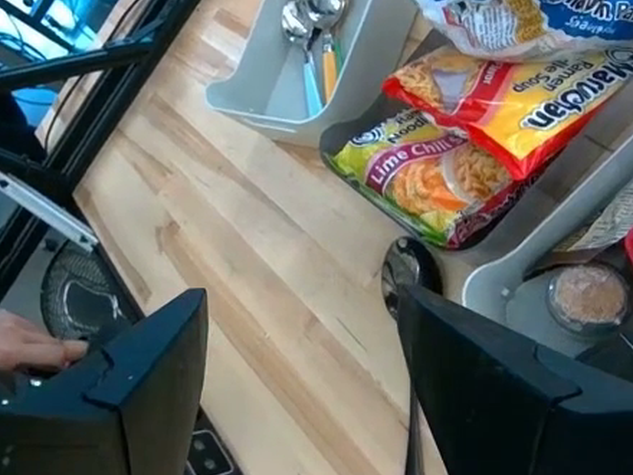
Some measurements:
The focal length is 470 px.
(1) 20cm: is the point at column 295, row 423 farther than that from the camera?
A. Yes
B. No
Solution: A.
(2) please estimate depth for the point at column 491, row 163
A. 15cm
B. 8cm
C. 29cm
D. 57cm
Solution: C.
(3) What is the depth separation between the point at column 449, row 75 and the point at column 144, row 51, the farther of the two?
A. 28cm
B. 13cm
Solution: A.
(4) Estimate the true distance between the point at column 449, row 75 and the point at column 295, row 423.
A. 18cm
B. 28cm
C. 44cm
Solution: B.
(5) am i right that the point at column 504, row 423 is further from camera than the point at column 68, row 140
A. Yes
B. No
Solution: B.
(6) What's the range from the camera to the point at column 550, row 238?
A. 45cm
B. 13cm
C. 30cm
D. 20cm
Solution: C.
